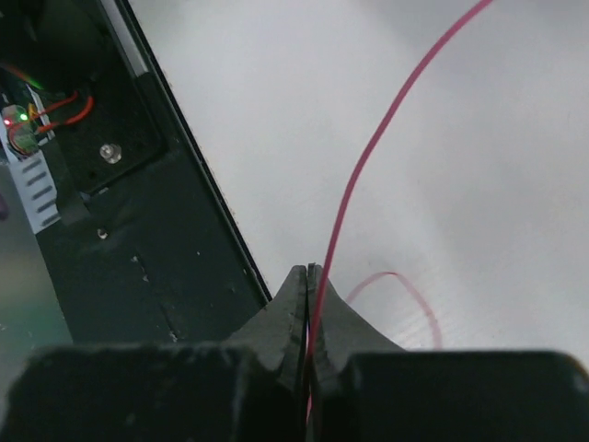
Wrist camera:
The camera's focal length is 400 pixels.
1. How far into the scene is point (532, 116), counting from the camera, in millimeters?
237 millimeters
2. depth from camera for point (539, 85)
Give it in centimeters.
23.9 centimeters
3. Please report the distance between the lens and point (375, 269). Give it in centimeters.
24.1 centimeters
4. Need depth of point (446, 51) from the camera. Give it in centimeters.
25.3 centimeters
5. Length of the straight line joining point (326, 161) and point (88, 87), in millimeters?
177 millimeters
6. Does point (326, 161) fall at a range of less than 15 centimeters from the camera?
nope
